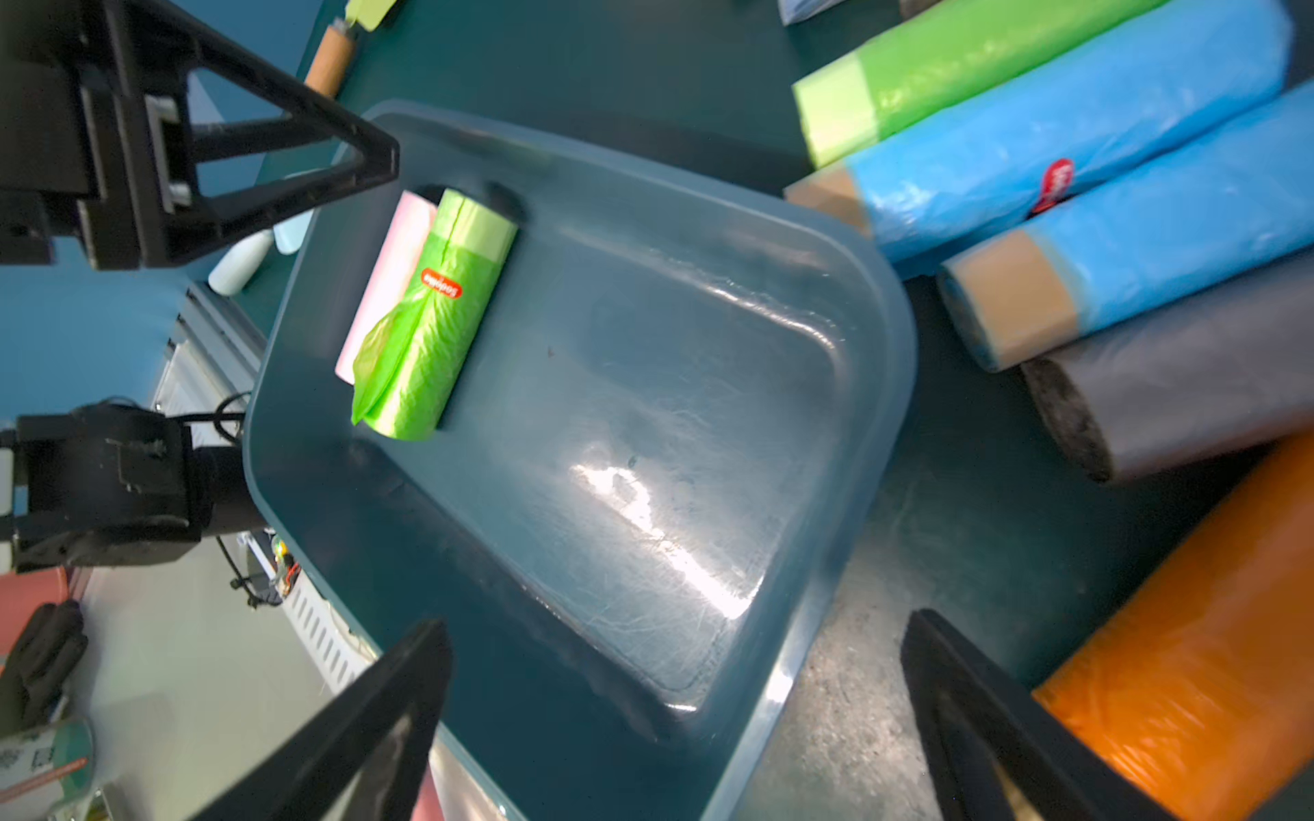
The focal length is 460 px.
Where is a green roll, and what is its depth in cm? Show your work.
Pixel: (417, 343)
Edges: (378, 431), (479, 204)
Span in the image = √((479 − 378)² + (431 − 204)²) = 248 px
Physical span ≈ 14.4 cm
Depth = focal length × physical span / span in the image = 460 × 14.4 / 248 = 26.7 cm
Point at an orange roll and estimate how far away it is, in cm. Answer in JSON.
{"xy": [1184, 691], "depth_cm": 13.3}
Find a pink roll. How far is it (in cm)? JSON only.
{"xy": [413, 217], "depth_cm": 30.2}
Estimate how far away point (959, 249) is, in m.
0.19
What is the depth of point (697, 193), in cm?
17.9
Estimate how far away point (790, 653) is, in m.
0.15
